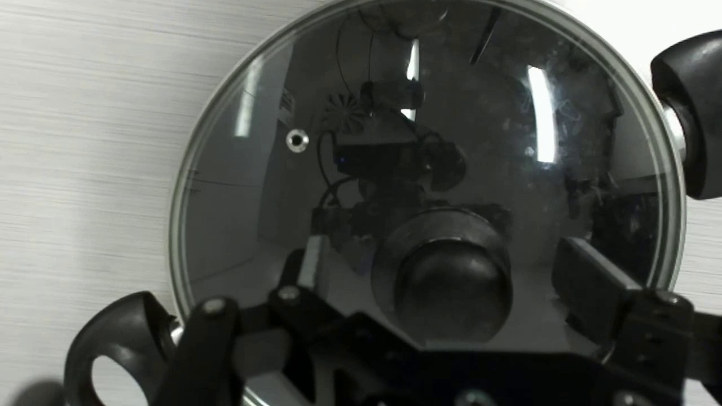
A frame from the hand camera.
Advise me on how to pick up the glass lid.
Grip the central knob and lift straight up.
Check if the spot at (x=661, y=27) is closer to camera than the spot at (x=638, y=365).
Nope
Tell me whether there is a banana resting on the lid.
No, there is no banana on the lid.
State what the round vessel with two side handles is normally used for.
Cooking food.
How far from the camera would you say the black knob seen at (x=454, y=287) is? (in metres)
0.142
The spot at (x=597, y=382) is how far from the camera? (in metres)
0.080
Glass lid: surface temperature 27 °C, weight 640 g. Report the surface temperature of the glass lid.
27 °C
